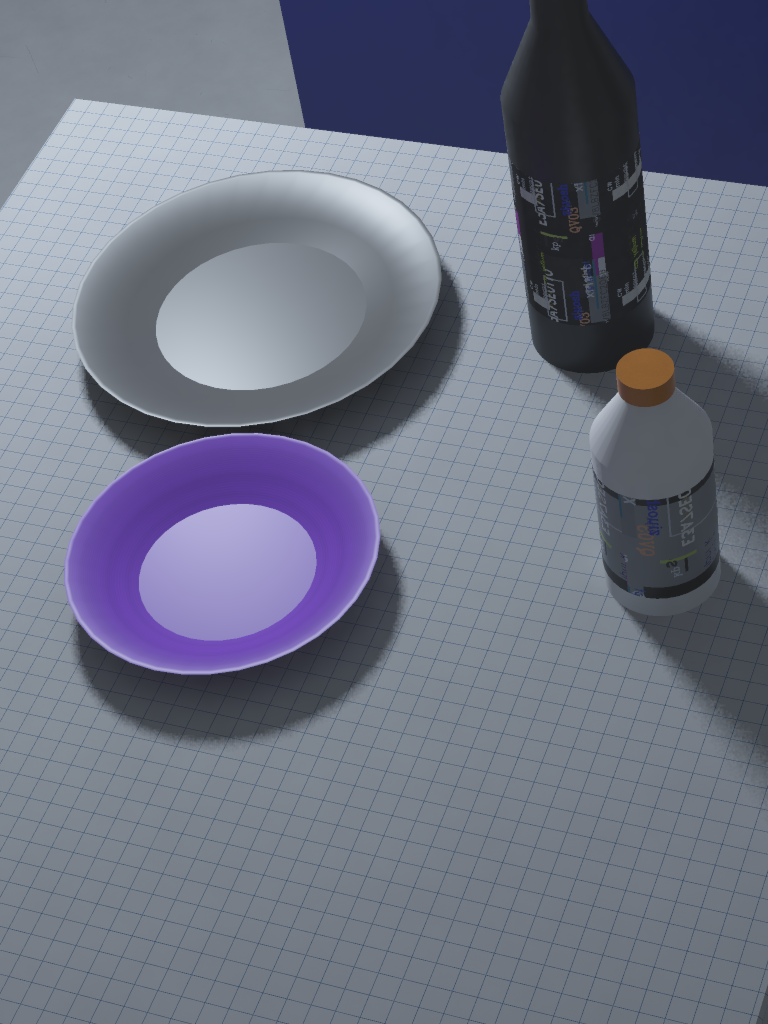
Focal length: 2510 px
Prompt: Between the bottle at [655, 490] and the point at [150, 314], what's closest to the camera? Answer in JSON.
Response: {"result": "bottle at [655, 490]"}

Prompt: Between the point at [425, 1019] and the point at [242, 211], what's closest to the camera? Answer in JSON.
Response: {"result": "point at [425, 1019]"}

Prompt: Between the point at [89, 965] and the point at [349, 206], what's closest to the camera? Answer in JSON.
Response: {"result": "point at [89, 965]"}

Prompt: Could you estimate how far the plate at [221, 553] is from the camera, in centimetres? Round it. Answer in JSON.
Response: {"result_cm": 146}

Prompt: What's the z-distance of the point at [563, 242] from the camera, in centimetres? Round it. Answer in JSON.
Response: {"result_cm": 145}

Prompt: How much distance separates the camera from the point at [293, 634], in centimetres? Round it. Answer in JSON.
Response: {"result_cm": 139}

